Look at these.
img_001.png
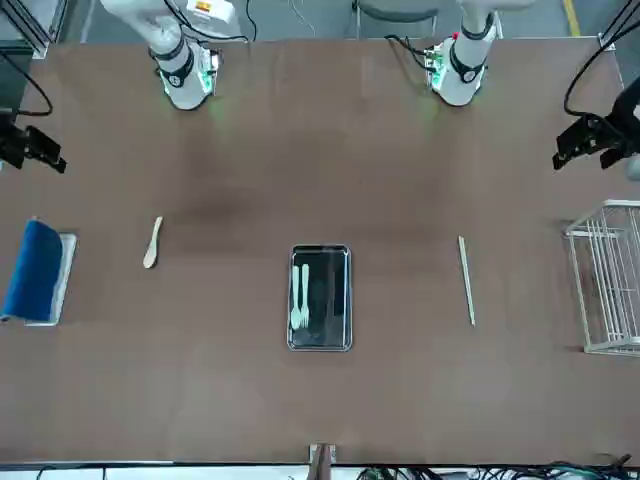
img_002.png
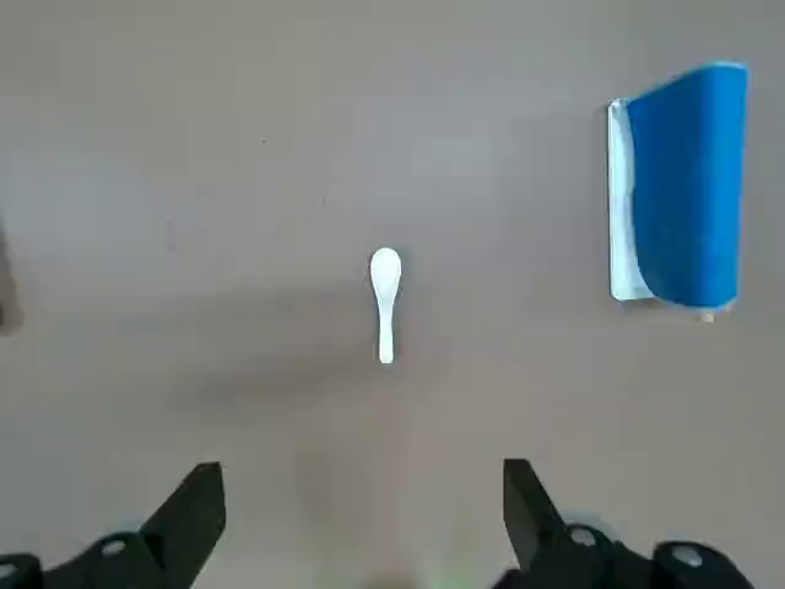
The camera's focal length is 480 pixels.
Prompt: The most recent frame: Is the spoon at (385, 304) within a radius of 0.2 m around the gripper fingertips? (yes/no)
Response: no

